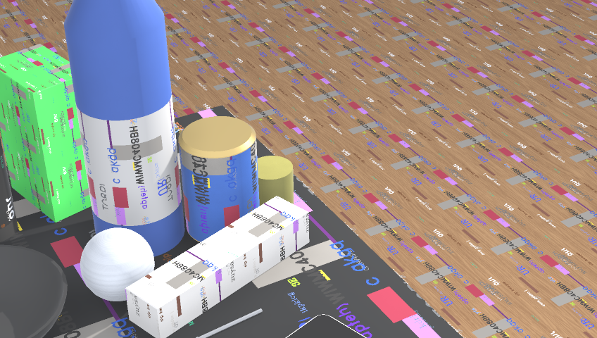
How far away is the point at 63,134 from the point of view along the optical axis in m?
1.05

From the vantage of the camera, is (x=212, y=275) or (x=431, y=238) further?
(x=431, y=238)

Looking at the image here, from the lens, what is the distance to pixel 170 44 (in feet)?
9.20

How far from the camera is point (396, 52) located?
273.6 centimetres

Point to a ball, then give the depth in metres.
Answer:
[115,263], 0.937 metres

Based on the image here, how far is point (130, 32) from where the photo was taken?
0.91 meters

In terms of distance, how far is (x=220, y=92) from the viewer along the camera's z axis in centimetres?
257.4

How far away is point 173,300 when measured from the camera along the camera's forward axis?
0.92 m

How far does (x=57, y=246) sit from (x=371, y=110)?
59.23 inches

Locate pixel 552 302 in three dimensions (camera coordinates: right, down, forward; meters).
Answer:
(0.451, 0.237, 1.893)

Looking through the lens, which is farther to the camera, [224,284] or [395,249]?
[395,249]

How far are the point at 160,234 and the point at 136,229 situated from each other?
0.083ft

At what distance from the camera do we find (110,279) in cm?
93.8

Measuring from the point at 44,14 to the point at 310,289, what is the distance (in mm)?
2187

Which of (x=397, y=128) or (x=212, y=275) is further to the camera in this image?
(x=397, y=128)

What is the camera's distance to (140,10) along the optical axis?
2.997 ft

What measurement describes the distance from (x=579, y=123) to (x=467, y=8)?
0.66 m

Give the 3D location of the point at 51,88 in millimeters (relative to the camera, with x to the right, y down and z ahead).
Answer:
(-236, -77, 1014)
